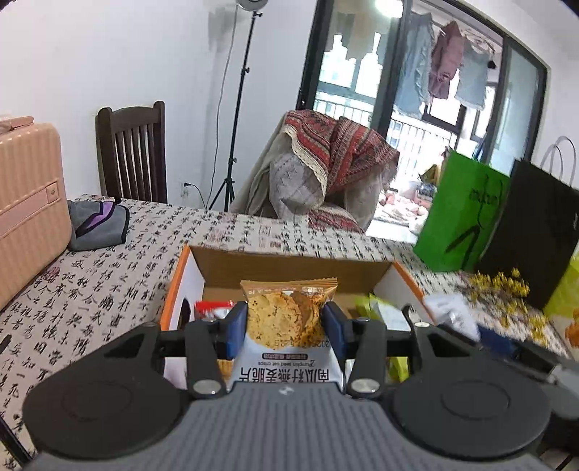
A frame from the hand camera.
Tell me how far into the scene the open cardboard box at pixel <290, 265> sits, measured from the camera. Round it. 39 cm
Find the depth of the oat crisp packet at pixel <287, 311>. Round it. 14 cm
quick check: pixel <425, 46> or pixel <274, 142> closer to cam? pixel <274, 142>
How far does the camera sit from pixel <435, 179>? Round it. 331 cm
